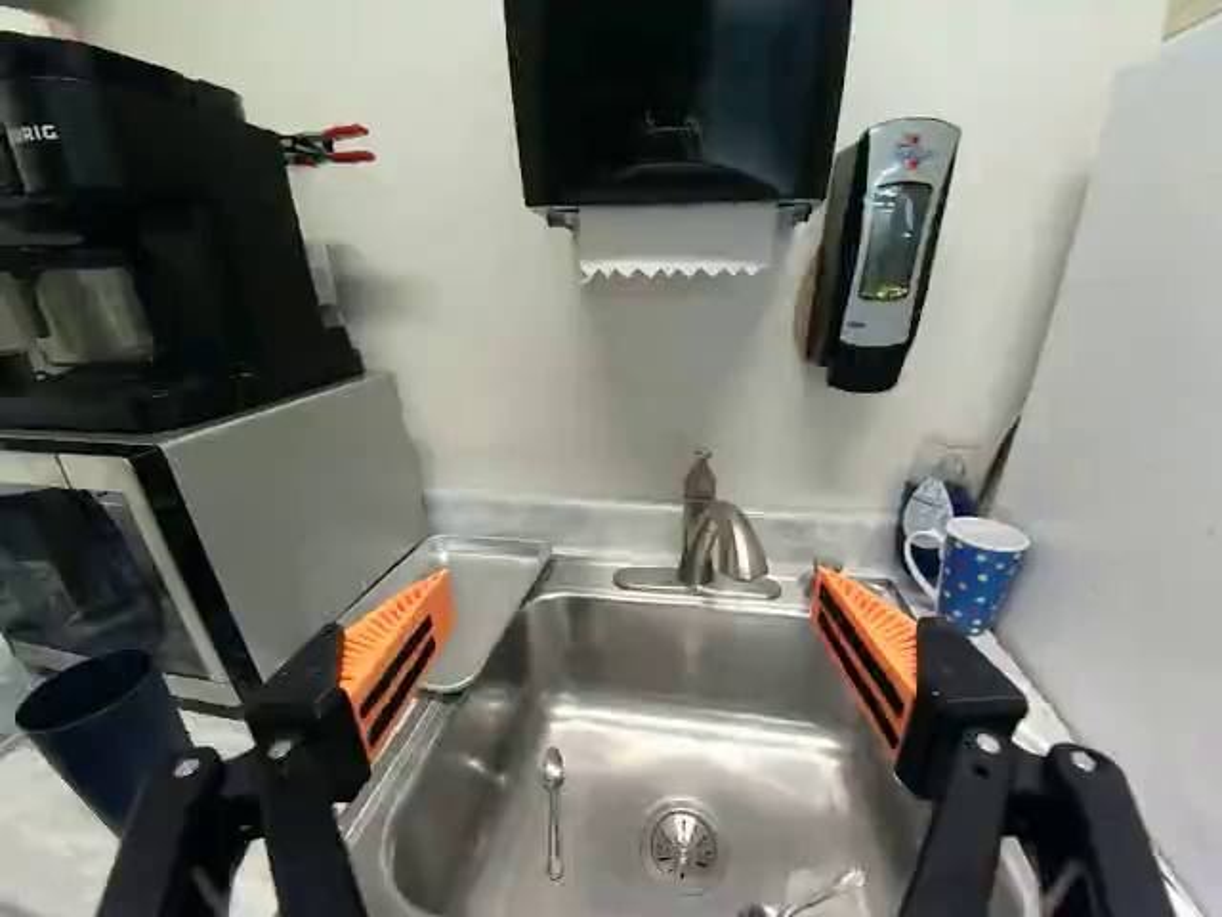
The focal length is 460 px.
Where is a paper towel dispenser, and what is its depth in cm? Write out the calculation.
Location: (678, 96)
Edges: (514, 104), (839, 104)
Apparent size = 839 - 514 = 325 px
True size ~ 28.7 cm
Distance = focal length * true size / apparent size = 460 * 28.7 / 325 = 40.6 cm
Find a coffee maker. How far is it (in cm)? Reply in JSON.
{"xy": [144, 249], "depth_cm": 45.9}
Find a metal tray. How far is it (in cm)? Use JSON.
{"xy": [491, 600], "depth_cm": 69.0}
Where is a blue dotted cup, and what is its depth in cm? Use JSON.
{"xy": [980, 570], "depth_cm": 56.7}
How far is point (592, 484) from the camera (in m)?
0.80
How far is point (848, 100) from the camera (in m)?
0.53
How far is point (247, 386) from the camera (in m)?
0.50
